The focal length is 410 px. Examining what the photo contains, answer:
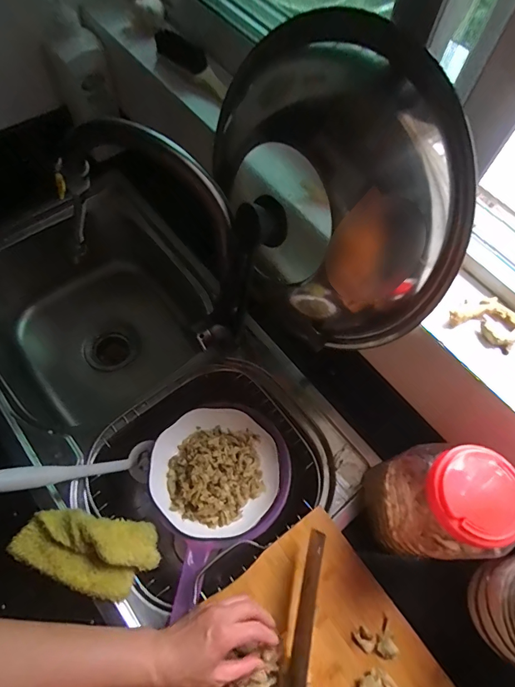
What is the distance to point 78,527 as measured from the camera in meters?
0.514

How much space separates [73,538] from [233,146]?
52.2 cm

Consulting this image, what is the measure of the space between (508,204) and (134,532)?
0.698 m

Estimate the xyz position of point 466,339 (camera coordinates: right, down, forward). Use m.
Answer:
(0.230, -0.005, 0.452)

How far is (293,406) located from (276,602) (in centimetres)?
27.4

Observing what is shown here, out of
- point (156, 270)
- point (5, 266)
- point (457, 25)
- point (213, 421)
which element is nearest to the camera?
point (457, 25)

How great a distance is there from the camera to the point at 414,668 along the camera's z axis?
488 millimetres

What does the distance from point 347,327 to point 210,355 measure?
0.768 ft

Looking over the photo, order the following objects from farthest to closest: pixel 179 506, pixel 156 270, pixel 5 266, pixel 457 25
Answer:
pixel 156 270 → pixel 5 266 → pixel 179 506 → pixel 457 25

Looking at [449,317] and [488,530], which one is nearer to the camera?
[488,530]

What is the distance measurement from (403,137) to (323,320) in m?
0.230

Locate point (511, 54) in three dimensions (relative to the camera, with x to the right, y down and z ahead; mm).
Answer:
(201, -228, 324)

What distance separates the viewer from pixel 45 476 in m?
0.533

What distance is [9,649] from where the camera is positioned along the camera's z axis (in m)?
0.351

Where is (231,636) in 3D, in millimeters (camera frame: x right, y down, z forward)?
(-27, 300, 422)

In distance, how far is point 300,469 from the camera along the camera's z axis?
2.047 feet

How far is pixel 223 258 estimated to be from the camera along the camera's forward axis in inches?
18.73

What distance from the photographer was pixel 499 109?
34.3 centimetres

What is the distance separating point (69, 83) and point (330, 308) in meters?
0.593

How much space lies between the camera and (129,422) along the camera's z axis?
62.7cm

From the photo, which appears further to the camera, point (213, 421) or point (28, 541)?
point (213, 421)

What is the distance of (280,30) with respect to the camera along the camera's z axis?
1.368 ft

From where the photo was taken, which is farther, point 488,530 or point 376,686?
point 376,686
